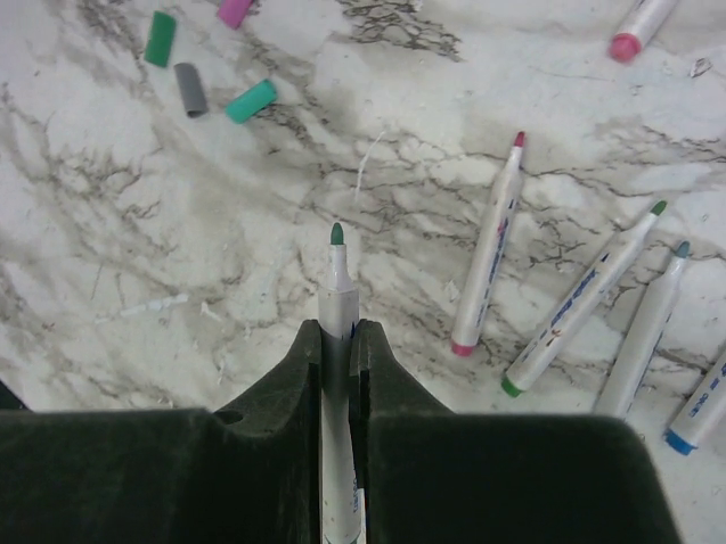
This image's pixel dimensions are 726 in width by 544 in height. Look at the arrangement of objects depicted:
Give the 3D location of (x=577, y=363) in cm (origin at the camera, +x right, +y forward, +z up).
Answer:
(10.4, 21.6, -4.5)

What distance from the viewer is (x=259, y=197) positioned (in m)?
0.269

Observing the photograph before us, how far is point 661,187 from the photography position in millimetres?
198

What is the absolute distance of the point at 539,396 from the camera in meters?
0.224

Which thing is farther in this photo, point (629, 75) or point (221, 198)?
point (221, 198)

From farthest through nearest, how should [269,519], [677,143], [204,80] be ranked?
1. [204,80]
2. [677,143]
3. [269,519]

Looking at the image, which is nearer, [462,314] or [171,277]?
[462,314]

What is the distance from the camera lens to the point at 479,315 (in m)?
0.223

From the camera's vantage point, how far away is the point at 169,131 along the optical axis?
28.8 centimetres

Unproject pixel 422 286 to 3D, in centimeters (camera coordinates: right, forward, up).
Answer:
(3.2, 24.0, -0.8)

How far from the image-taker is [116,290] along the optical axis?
31.7 centimetres

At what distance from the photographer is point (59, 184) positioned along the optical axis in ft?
1.070

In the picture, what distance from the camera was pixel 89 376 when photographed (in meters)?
0.334

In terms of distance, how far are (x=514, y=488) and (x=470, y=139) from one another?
0.703 feet

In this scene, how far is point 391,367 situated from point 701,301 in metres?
0.172

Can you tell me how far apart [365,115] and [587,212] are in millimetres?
123

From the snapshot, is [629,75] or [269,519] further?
[629,75]

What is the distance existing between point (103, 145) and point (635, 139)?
1.058ft

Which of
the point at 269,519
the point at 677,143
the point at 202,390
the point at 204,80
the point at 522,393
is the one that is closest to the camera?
the point at 269,519

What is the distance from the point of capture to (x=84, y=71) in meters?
0.308

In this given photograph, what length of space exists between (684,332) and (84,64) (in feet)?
1.287

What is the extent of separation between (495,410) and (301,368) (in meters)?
0.164

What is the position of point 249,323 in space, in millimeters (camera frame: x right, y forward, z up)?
(-71, 280, -32)
